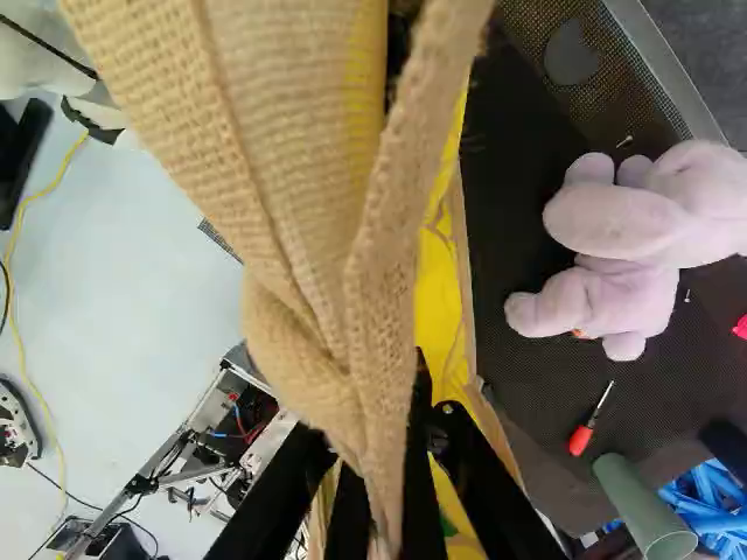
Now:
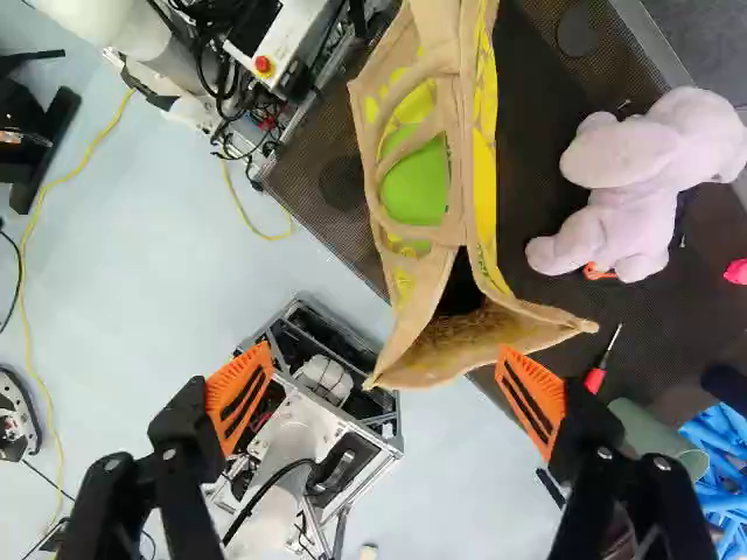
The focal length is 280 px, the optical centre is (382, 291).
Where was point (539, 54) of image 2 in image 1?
[522, 82]
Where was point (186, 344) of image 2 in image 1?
[175, 359]
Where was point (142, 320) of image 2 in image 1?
[131, 335]
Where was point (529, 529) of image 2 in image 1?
hidden
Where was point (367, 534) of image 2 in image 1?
hidden
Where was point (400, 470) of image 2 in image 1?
hidden
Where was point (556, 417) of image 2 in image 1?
moved
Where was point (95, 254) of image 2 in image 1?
[79, 270]
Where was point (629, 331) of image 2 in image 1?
[623, 389]
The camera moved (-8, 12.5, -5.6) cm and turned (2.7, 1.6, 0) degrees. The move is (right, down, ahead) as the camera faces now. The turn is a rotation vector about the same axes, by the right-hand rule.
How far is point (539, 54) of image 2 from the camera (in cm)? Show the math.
In image 1: (522, 82)
Lens distortion: too large to triangulate
Depth by eye: about 45.1 cm
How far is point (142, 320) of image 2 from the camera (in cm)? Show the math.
In image 1: (131, 335)
Lens distortion: small
Without the rotation = (131, 335) rotated by (-2.7, -1.6, 0) degrees = (114, 350)
Shift in y = 350 - 320 = 30 px
Pixels from centre = 350 - 291 = 59 px
Depth = (focal length * move down - pixels from centre * move ahead) / shift = (280 * 12.5 - 59 * (-5.6)) / 30 = (3500 - (-330.4)) / 30 = 3830.4 / 30 = 127.7 cm
